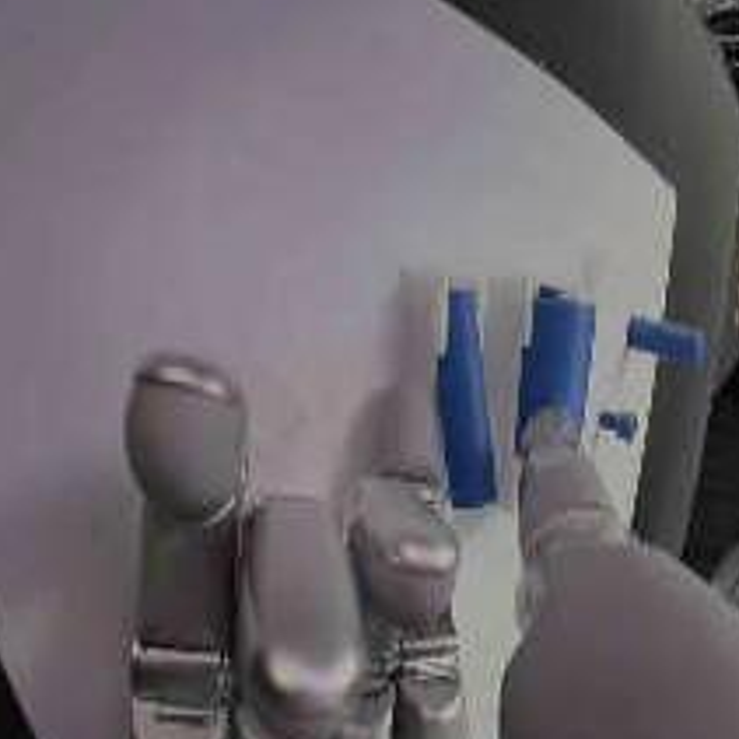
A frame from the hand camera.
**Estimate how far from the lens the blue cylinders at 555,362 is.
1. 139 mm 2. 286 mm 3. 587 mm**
1.

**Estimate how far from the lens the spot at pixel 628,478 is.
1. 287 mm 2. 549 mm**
1.

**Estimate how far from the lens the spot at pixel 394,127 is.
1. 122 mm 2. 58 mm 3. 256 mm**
1.

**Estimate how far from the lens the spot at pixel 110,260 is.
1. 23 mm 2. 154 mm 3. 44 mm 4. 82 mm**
4.

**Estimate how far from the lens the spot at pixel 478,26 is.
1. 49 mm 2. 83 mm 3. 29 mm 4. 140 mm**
4.

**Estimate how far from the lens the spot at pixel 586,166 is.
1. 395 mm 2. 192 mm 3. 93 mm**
2.

